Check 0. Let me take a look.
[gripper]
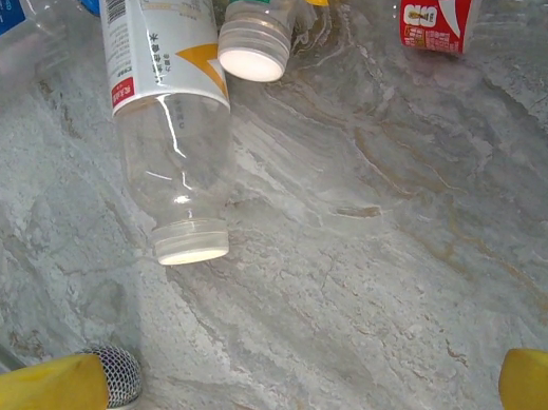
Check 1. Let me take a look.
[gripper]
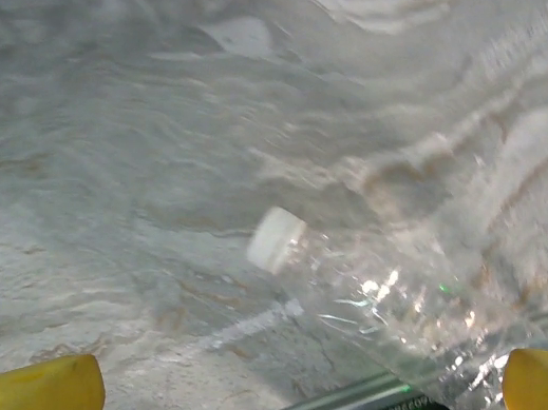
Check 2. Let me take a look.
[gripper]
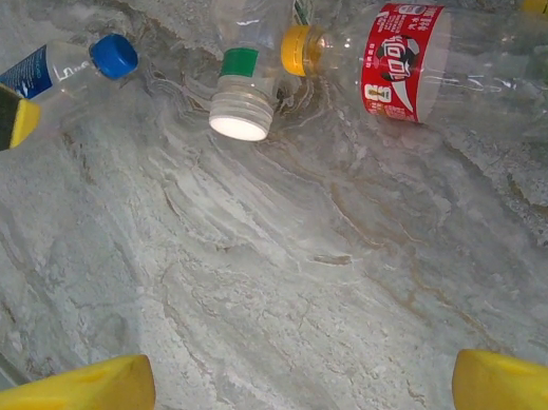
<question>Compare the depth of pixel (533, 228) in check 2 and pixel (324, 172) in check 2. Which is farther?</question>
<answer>pixel (324, 172) in check 2</answer>
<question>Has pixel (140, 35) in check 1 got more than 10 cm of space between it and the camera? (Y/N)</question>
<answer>Y</answer>
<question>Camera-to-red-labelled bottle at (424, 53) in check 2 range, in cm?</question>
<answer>19.9</answer>
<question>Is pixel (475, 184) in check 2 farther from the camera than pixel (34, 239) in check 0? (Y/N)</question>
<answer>N</answer>
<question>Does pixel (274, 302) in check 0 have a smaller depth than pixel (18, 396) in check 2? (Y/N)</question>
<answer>N</answer>
